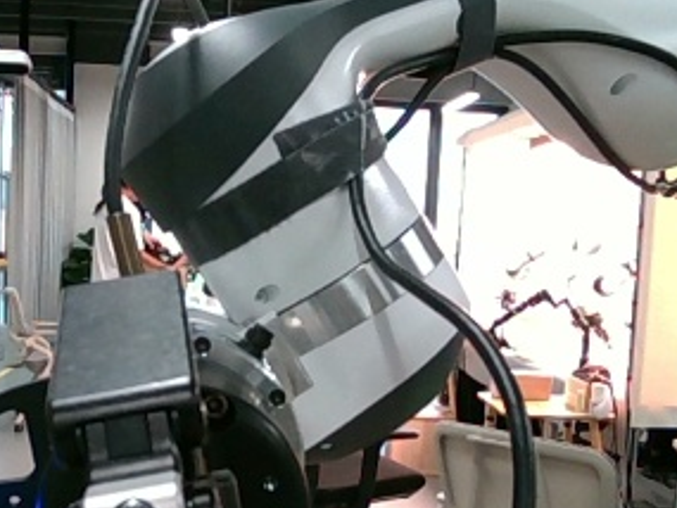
The distance from the camera to point 176,373 is 16 cm.
The Euclidean distance from point 176,373 to point 222,312 measures 22 cm.
The distance between the camera and point 602,108 comes out to 48 cm.
The distance between the camera and point 222,312 comes out to 38 cm.
From the viewpoint of this photo, point 314,13 is 40 cm away.
